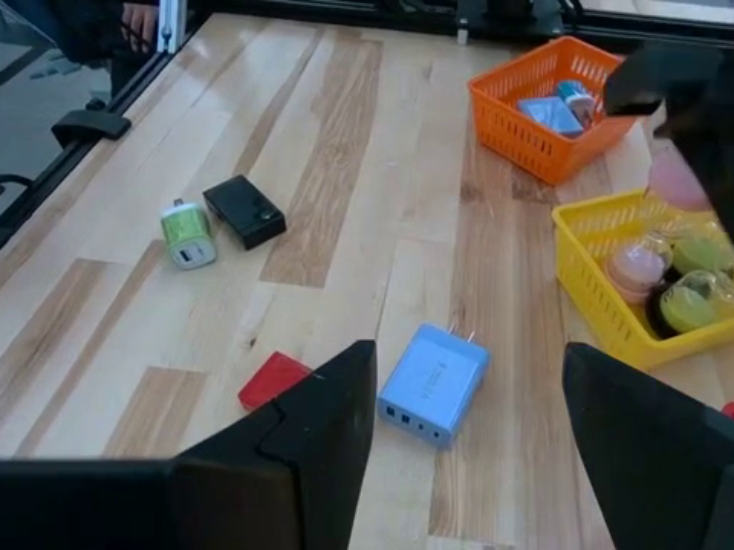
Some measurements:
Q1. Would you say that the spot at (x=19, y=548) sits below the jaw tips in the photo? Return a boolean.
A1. true

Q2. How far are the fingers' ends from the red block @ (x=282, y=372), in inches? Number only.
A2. 7.8

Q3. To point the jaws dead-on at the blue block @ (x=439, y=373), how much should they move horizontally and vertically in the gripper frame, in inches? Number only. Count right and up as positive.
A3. [-0.1, -3.5]

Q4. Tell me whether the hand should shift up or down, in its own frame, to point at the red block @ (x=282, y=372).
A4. down

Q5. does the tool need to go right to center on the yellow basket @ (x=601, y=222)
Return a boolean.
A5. true

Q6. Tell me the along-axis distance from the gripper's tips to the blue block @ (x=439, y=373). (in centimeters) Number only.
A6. 14.2

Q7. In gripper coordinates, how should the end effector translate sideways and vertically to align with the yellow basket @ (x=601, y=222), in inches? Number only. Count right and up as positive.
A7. [4.4, -1.1]

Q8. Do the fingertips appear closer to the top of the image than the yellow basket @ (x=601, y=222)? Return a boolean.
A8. false

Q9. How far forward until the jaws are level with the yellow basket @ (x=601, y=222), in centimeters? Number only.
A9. 23.8

